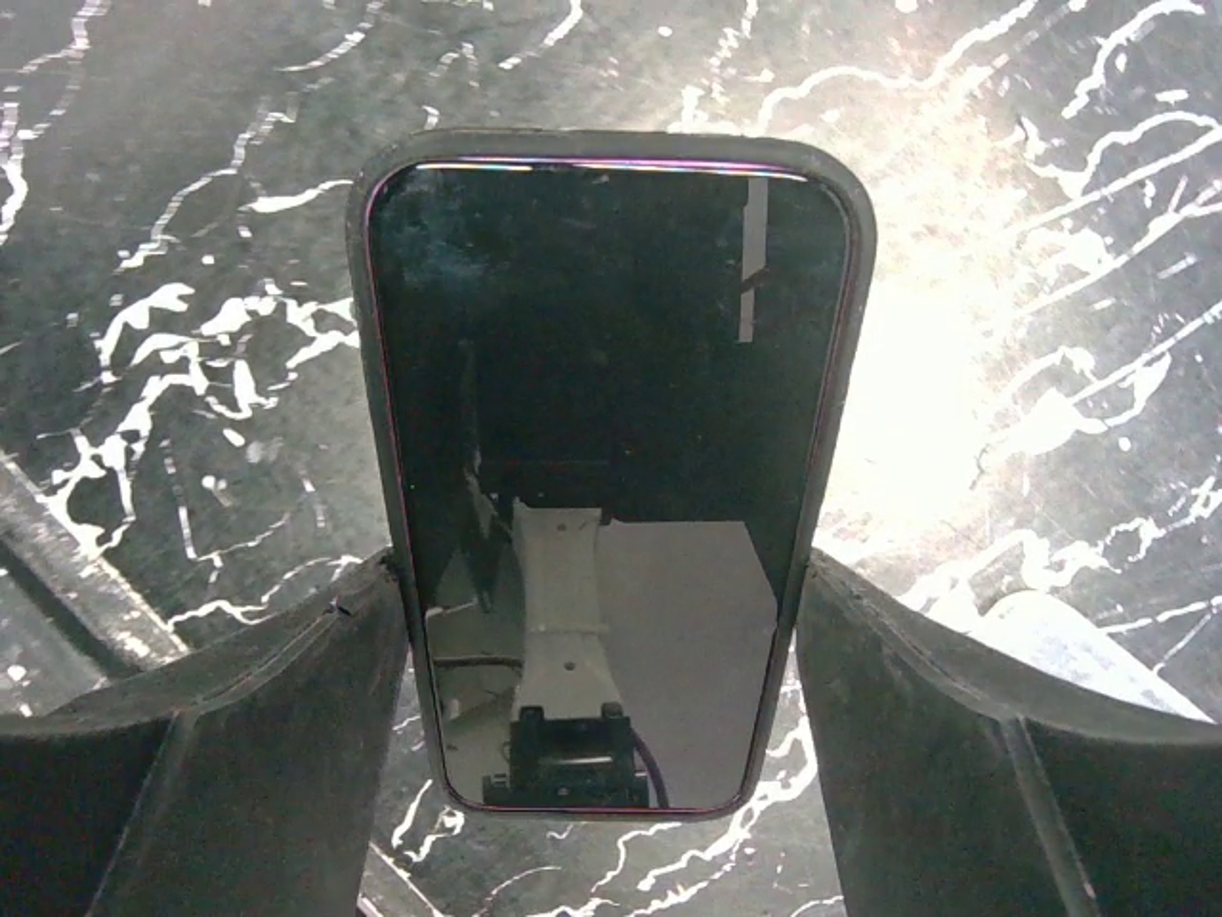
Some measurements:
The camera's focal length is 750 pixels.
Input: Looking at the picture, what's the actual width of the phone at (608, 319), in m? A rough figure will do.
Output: Close to 0.07 m.
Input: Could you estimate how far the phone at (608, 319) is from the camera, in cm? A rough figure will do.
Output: It's roughly 11 cm from the lens.
